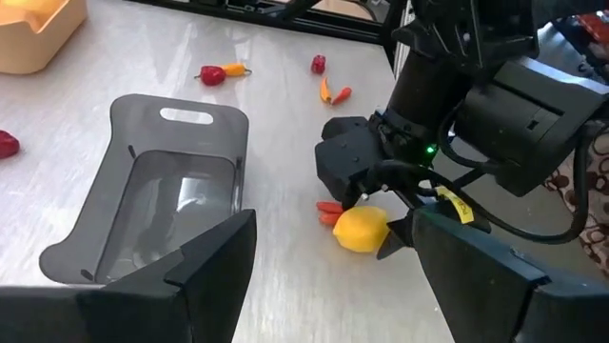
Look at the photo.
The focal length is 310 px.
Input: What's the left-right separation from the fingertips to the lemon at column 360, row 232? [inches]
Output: 1.8 in right.
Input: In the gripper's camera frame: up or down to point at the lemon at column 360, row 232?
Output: Down.
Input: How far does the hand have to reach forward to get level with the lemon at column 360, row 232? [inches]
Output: Approximately 7.7 in.
